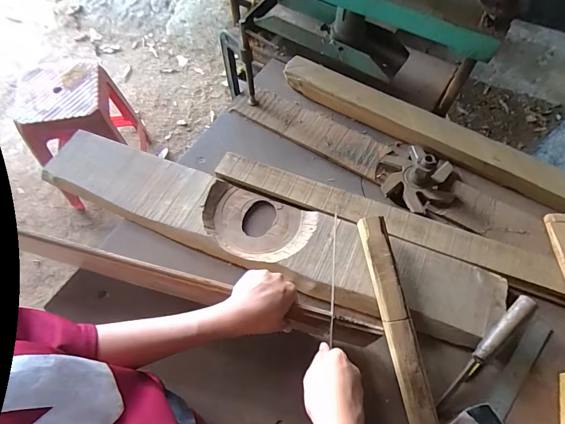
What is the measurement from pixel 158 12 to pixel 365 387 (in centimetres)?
213.1

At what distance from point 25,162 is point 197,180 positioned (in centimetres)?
139.3

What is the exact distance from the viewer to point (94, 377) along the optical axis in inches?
11.26

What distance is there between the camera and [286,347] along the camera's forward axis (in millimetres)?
546

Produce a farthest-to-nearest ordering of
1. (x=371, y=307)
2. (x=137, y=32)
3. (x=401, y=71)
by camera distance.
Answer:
1. (x=137, y=32)
2. (x=401, y=71)
3. (x=371, y=307)

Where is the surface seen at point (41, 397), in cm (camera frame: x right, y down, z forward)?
(-16.8, 12.9, 24.3)

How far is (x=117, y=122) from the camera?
1567 millimetres

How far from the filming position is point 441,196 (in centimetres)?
64.5

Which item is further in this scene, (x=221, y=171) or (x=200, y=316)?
(x=221, y=171)

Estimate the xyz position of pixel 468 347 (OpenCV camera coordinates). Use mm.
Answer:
(282, 205, 530)

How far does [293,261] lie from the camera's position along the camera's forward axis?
0.582 metres

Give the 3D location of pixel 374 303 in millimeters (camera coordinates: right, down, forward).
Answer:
(144, 142, 546)

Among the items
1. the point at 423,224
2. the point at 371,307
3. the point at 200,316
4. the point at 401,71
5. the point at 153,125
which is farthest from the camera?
the point at 153,125

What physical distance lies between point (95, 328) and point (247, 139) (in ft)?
1.565

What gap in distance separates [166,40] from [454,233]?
187.7 cm

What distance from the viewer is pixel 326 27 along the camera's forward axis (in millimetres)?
769

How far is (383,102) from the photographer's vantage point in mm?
722

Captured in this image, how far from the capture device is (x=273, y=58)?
841mm

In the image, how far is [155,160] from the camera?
677 mm

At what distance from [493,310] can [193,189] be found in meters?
0.541

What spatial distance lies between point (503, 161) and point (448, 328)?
33.0 centimetres

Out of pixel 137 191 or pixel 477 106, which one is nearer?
pixel 137 191
